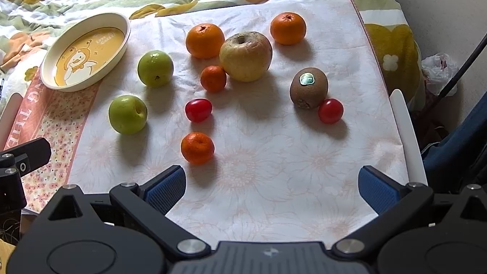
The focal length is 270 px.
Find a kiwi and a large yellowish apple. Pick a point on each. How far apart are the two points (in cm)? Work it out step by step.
Kiwi: pixel (309, 86), depth: about 33.5 cm
Large yellowish apple: pixel (245, 55), depth: about 34.1 cm
Difference across the image: about 9.1 cm
Depth difference = 34.1 - 33.5 = 0.6 cm
Distance = sqrt(difference across the image^2 + depth difference^2) = sqrt(9.1^2 + 0.6^2) = 9.1 cm
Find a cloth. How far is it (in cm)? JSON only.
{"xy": [281, 176], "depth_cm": 30.1}
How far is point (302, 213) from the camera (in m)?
0.273
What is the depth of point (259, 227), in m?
0.263
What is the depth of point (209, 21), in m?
0.467
